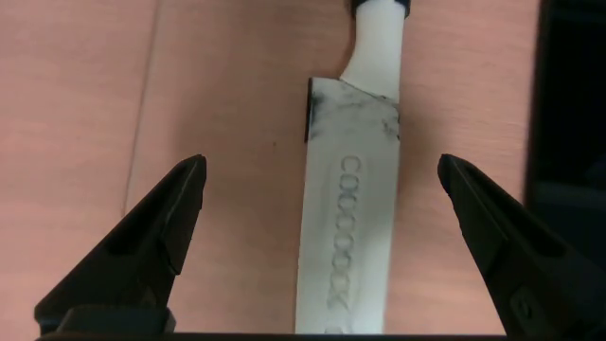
Camera-to-point column 509, row 126 range in inches? Answer: around 6.5 in
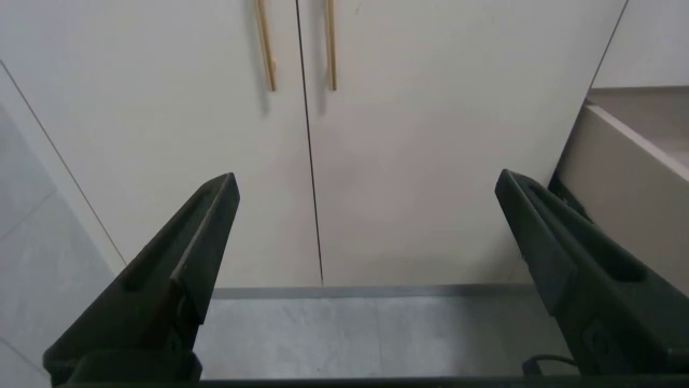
Camera-to-cabinet doors at pixel column 431, row 162 range in inches? Answer: around 21.0 in
